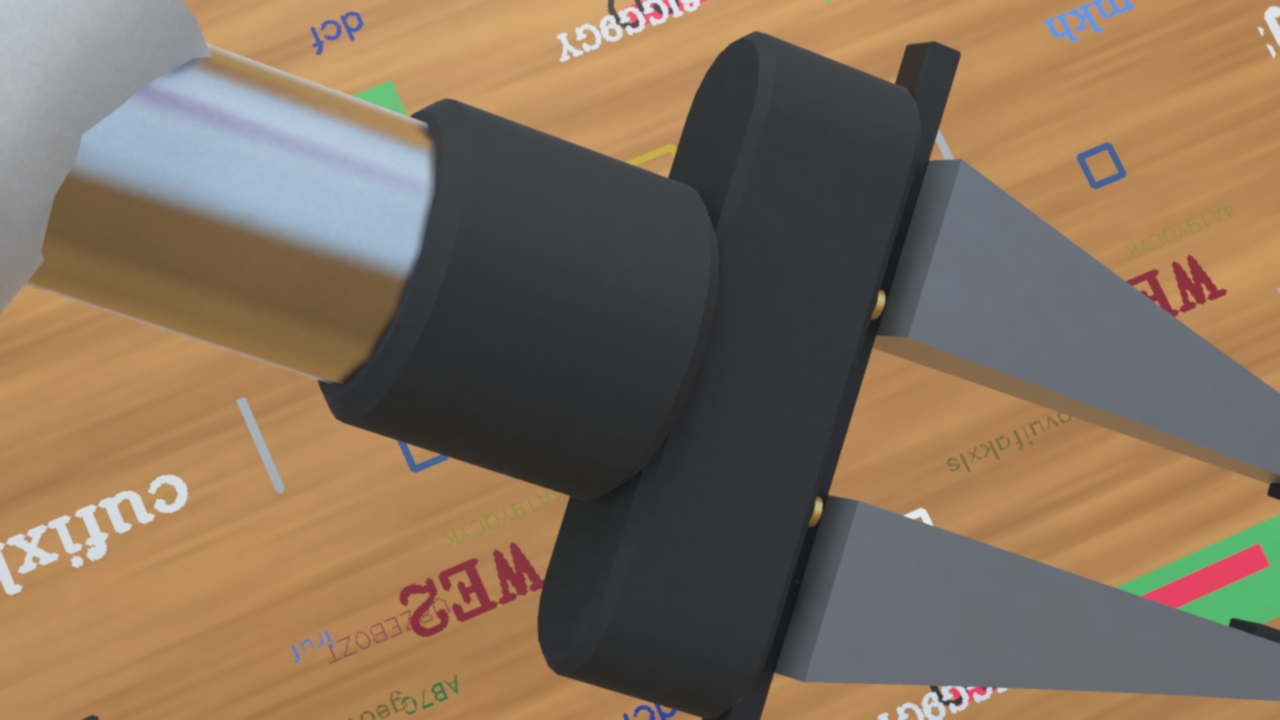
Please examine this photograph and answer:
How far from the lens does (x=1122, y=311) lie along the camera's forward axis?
52.4cm

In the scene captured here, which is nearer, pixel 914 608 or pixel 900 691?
pixel 914 608

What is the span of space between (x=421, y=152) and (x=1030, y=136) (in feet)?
1.35

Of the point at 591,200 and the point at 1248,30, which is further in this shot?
the point at 1248,30

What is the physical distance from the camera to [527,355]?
1.554 feet

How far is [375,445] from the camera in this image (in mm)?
820

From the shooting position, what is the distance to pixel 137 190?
45.5cm

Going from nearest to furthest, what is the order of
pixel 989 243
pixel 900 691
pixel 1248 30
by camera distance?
1. pixel 989 243
2. pixel 900 691
3. pixel 1248 30

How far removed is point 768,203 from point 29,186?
4.54 inches

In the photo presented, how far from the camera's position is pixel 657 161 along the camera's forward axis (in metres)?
0.85

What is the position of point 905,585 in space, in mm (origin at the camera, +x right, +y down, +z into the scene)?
(42, 35, 509)

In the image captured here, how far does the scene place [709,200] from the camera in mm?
502

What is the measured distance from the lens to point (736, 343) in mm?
496

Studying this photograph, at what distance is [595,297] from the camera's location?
0.48m

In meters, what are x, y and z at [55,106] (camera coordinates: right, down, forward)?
(-0.080, -0.035, 0.446)

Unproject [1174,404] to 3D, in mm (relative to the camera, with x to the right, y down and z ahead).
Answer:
(87, 7, 530)

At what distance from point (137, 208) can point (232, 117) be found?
1.9 cm

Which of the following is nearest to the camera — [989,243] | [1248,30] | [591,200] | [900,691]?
[591,200]

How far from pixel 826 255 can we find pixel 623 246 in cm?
3.8

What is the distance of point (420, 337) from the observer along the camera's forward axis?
469 mm

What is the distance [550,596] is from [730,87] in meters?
0.09

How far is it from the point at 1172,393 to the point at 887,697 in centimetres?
30.1
